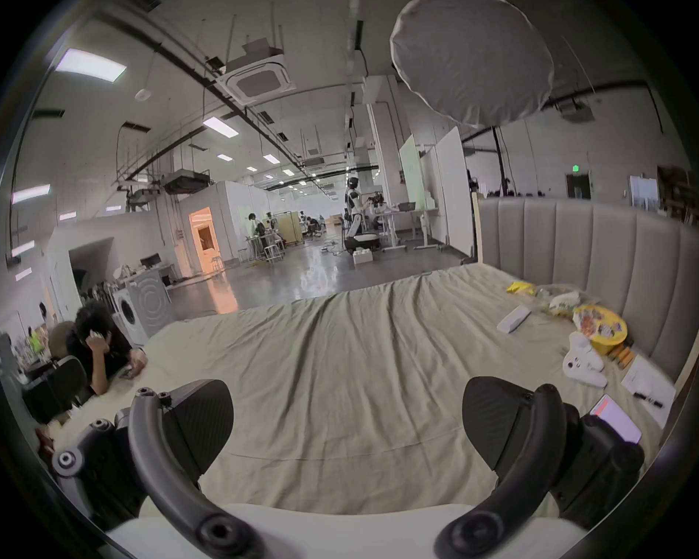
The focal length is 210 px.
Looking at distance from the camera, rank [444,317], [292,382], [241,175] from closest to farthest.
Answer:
[292,382], [444,317], [241,175]

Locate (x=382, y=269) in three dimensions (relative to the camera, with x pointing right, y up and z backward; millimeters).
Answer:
(481, 152, -3006)

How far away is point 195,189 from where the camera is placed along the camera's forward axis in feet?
17.864

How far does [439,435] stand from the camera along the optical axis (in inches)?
10.67

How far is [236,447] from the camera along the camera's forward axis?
0.286m

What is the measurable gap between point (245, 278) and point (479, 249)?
4.468 metres

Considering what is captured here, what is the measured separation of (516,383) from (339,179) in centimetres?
719.5

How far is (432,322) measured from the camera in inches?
23.92

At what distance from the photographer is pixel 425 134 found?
5375 millimetres

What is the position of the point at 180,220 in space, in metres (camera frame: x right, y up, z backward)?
(-6.109, 2.162, -5.737)

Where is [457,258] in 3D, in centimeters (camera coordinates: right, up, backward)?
(156.2, 30.9, -278.0)

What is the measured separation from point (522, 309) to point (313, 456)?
2.262 feet

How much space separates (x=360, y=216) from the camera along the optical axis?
13.067 feet

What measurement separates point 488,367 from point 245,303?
3.060 meters

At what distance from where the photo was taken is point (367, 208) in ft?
13.661

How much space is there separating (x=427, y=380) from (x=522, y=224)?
28.09 inches

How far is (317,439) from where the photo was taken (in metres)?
0.308

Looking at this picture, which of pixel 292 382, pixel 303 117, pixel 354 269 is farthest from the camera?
pixel 303 117

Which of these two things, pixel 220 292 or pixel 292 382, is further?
pixel 220 292

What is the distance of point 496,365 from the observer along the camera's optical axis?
37.4 cm

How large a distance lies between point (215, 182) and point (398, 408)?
8287 mm

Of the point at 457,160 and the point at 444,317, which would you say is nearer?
the point at 444,317

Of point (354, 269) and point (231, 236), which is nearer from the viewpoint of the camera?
point (354, 269)
